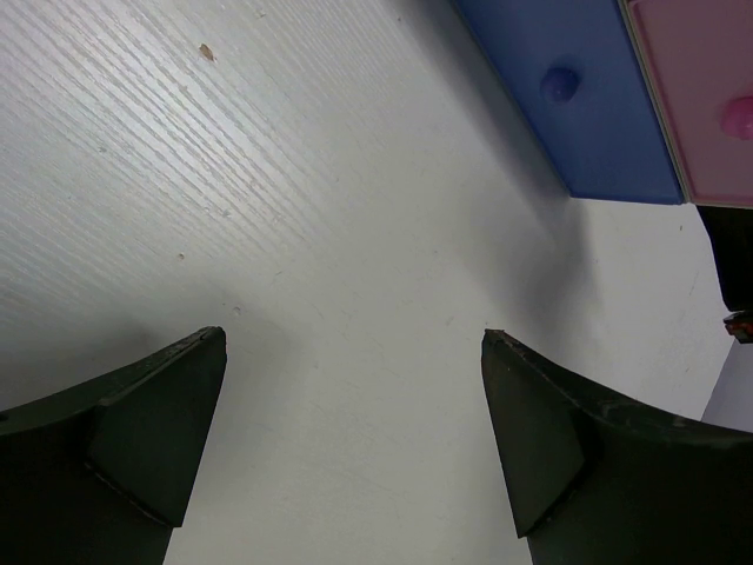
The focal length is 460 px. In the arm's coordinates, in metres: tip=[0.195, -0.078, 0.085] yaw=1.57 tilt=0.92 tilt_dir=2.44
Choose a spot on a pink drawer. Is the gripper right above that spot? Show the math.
Pink drawer: at (694, 41)
Spot straight below the gripper: (246, 294)
Gap right in the image ≈ 0.150 m
Gap up in the image ≈ 0.106 m
Image right, in the arm's axes = (cos(yaw), sin(yaw)) = (cos(1.57), sin(1.57)) = (0.001, 1.000)
Image up, in the arm's axes = (-sin(yaw), cos(yaw)) = (-1.000, 0.001)
Move = gap right × image right + gap up × image up = 0.150 × (0.001, 1.000) + 0.106 × (-1.000, 0.001) = (-0.106, 0.150) m
Target = tip + move = (0.195, -0.078) + (-0.106, 0.150) = (0.089, 0.072) m
Distance to move = √((-0.106)² + 0.150²) = 0.184 m
Lined up (within 0.02 m)? 0.184 ≥ 0.02, so no
